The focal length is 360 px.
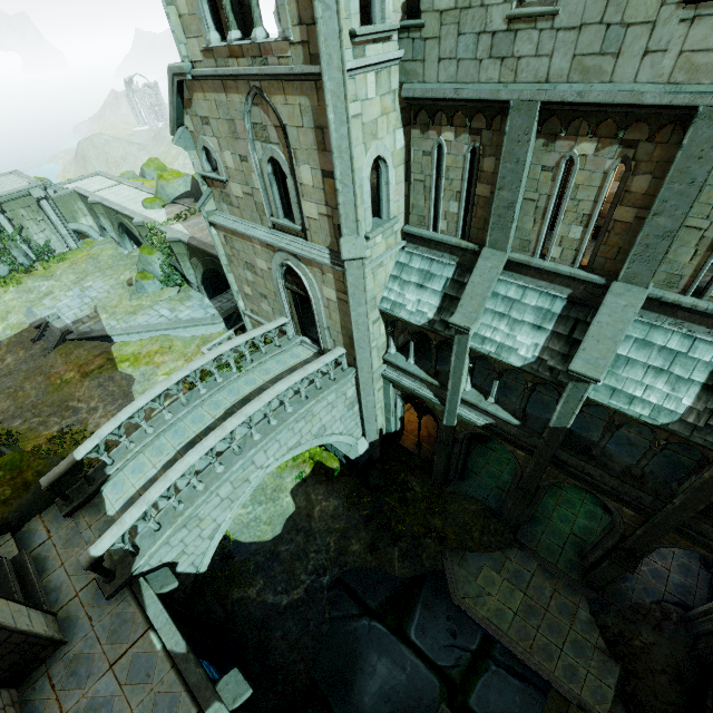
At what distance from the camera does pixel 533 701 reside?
11.5 meters

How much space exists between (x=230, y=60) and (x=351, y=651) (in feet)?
61.3

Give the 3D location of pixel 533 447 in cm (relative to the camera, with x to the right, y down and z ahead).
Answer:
(567, 291, 1145)

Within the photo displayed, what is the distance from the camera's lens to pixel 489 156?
8.70 metres

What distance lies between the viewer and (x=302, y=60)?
25.3 ft

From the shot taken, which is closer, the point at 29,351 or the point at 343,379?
the point at 343,379

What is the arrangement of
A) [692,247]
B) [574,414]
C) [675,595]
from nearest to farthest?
1. [692,247]
2. [574,414]
3. [675,595]

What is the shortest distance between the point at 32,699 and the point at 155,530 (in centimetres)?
359

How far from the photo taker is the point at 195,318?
25.6m

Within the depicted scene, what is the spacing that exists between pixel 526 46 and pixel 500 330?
6.23m

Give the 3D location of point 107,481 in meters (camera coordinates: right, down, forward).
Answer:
(-7.63, 3.84, 10.92)

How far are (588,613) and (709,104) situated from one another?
49.8 feet

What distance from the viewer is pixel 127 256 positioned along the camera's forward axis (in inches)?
1336

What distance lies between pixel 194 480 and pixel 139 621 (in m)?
3.21

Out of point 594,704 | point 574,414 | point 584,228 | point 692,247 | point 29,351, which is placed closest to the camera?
point 692,247

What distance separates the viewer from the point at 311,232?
10875 millimetres

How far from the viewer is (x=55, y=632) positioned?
816 centimetres

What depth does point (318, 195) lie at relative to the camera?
32.1 ft

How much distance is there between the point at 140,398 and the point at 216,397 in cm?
240

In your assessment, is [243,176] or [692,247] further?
[243,176]

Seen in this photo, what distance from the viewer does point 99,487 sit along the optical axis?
1072cm

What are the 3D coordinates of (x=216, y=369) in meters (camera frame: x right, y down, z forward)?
(-4.95, 0.45, 12.61)
